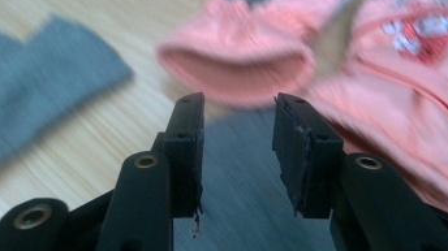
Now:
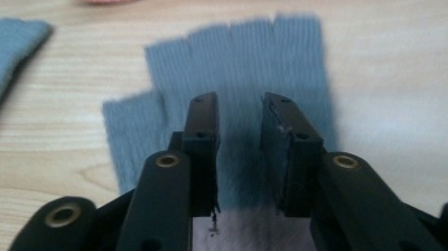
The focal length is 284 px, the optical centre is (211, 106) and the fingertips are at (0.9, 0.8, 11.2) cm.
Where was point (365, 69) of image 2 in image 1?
out of view
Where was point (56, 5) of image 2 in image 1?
[147, 50]
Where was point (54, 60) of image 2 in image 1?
[117, 111]
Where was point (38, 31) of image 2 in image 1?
[117, 72]
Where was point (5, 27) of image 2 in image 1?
[95, 48]
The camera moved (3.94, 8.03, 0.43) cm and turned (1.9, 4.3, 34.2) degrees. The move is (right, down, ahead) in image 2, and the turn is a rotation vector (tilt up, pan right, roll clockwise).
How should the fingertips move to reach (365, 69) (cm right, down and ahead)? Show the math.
Match in image 1: out of view, so can't triangulate
Estimated depth: about 13.6 cm
Right of the camera = (x - centre x) * depth / focal length = (365 - 211) * 13.6 / 284 = 7.4 cm
Down from the camera = (y - centre y) * depth / focal length = (69 - 106) * 13.6 / 284 = -1.8 cm
From the fingertips = (right, down, depth) - fingertips = (7.4, -1.8, 13.6) - (0.9, 0.8, 11.2) = (6.5, -2.6, 2.4) cm
Would the fingertips close on that exact spot? no
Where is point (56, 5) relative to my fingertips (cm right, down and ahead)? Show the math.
Match in image 1: (147, 50)
Lens distortion: small
Corrected for the turn = (147, 50) rotated by (-1.9, -4.3, -34.2) degrees = (107, 111)
Shift in y = 111 - 5 = 106 px
Pixels from centre = 111 - 106 = 5 px
Depth = (focal length * move down - pixels from centre * move ahead) / shift = (284 * 8.03 - 5 * 0.43) / 106 = (2280.52 - 2.15) / 106 = 2278.37 / 106 = 21.5 cm
Right of the camera = (x - centre x) * depth / focal length = (56 - 211) * 21.5 / 284 = -11.7 cm
Down from the camera = (y - centre y) * depth / focal length = (5 - 106) * 21.5 / 284 = -7.6 cm
From the fingertips = (right, down, depth) - fingertips = (-11.7, -7.6, 21.5) - (0.9, 0.8, 11.2) = (-12.6, -8.4, 10.3) cm
Would the fingertips close on that exact spot? no
